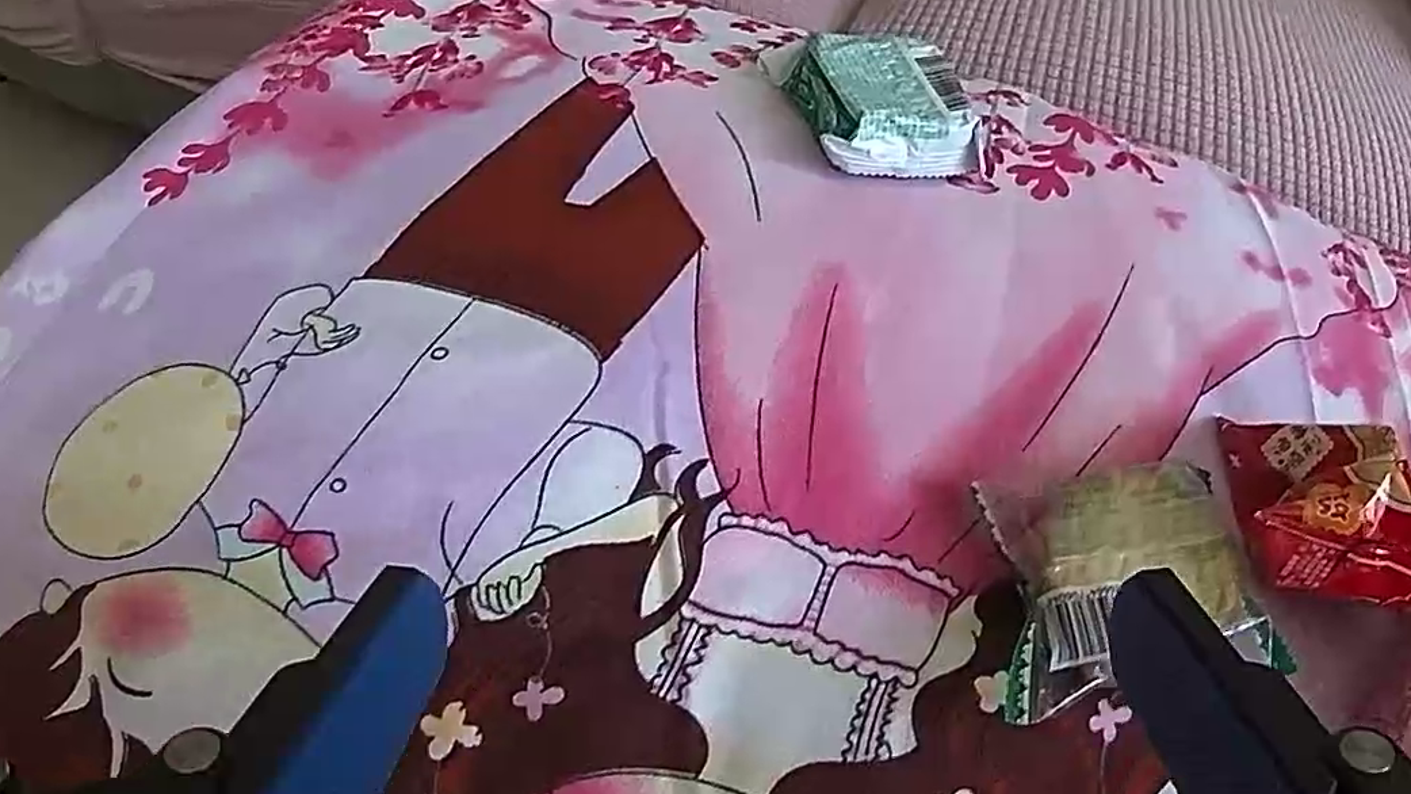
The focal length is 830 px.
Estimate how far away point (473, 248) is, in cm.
22.7
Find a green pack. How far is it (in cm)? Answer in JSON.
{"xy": [886, 99], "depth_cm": 26.5}
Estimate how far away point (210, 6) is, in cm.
49.1
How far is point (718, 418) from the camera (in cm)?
20.4
